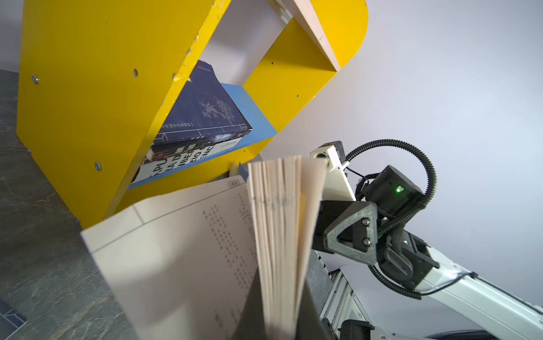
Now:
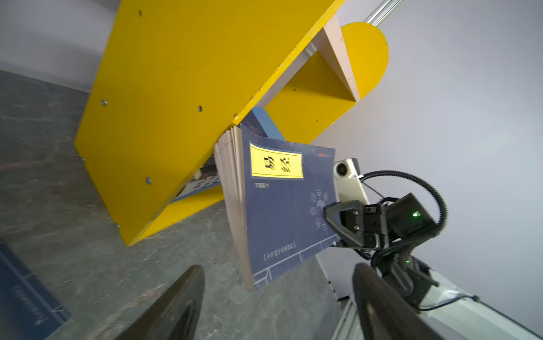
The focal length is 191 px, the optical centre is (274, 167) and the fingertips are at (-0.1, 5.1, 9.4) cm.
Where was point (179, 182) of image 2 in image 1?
[129, 164]
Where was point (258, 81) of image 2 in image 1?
[193, 29]
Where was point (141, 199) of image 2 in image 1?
[95, 187]
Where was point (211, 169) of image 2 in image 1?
[167, 147]
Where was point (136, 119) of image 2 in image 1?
[72, 95]
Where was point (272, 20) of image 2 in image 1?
out of view
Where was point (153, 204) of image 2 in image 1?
[109, 192]
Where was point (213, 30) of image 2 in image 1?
out of view
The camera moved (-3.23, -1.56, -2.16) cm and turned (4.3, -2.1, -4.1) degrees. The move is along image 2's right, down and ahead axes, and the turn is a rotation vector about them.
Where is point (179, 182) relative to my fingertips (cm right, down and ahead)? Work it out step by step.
Match in image 1: (129, 164)
Lens distortion: small
Without the rotation = (129, 164) rotated by (-4.3, 2.1, 4.1) degrees = (140, 168)
Shift in x = 140 - 179 = -39 px
Pixels from centre = 140 - 274 = -134 px
Depth = (focal length · move right - pixels from centre · move ahead) / shift = (191 · (-3.23) - (-134) · (-2.16)) / (-39) = (-616.93 - 289.44) / (-39) = -906.37 / (-39) = 23.2 cm
Right of the camera ≈ -11.7 cm
Down from the camera ≈ 1.8 cm
From the fingertips = (right, down, depth) - fingertips = (-11.7, 1.8, 23.2) - (-0.1, 5.1, 9.4) = (-11.6, -3.3, 13.8) cm
Between the fingers? no
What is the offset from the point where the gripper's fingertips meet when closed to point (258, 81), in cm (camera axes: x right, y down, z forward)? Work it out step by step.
Match in image 1: (193, 29)
Lens distortion: small
Without the rotation = (193, 29) rotated by (-4.3, 2.1, 4.1) degrees = (214, 47)
Shift in x = 214 - 258 = -44 px
Pixels from centre = 214 - 274 = -60 px
Depth = (focal length · move right - pixels from centre · move ahead) / shift = (191 · (-3.23) - (-60) · (-2.16)) / (-44) = (-616.93 - 129.6) / (-44) = -746.53 / (-44) = 17.0 cm
Right of the camera ≈ -1.4 cm
Down from the camera ≈ -7.1 cm
From the fingertips = (right, down, depth) - fingertips = (-1.4, -7.1, 17.0) - (-0.1, 5.1, 9.4) = (-1.3, -12.2, 7.6) cm
Between the fingers? no
